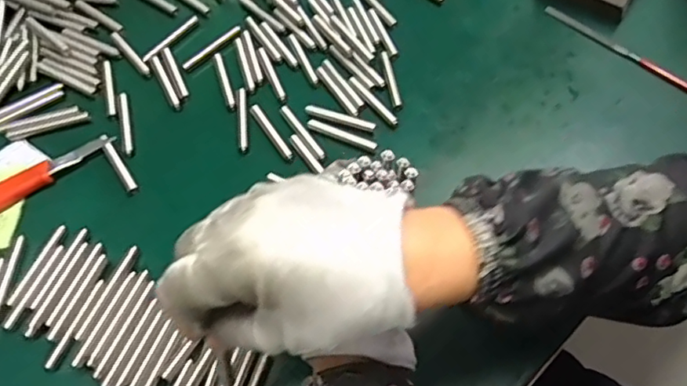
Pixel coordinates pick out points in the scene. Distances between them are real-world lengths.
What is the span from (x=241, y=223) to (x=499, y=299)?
0.373 ft

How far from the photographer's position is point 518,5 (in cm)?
48.7

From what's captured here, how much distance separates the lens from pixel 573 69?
0.437 meters

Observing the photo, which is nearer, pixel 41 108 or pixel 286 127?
pixel 286 127

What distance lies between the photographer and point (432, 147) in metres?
0.424

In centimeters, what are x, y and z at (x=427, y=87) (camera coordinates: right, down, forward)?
(7.0, -8.7, 45.4)

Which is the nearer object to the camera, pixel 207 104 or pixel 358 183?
pixel 358 183

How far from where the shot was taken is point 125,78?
49.7 cm

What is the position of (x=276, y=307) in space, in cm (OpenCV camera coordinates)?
(-2.5, 4.5, 23.0)

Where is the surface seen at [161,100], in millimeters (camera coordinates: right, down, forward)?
(-139, -74, 479)

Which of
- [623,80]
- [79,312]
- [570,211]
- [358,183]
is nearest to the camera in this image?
[570,211]

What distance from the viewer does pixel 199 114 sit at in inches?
18.39

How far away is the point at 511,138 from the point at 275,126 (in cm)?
18.3

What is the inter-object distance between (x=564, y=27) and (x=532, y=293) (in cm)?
31.9

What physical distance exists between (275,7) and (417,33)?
12.8 cm

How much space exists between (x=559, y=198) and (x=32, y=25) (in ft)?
1.580

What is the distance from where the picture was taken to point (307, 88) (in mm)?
466

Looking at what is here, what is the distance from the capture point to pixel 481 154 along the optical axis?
1.367 feet

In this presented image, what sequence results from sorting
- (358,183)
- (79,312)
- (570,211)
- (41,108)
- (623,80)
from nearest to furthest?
(570,211)
(358,183)
(79,312)
(623,80)
(41,108)

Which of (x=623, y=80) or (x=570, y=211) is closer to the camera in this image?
(x=570, y=211)

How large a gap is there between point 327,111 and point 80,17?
0.247m

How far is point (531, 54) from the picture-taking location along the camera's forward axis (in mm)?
457

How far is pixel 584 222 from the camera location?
23.2cm
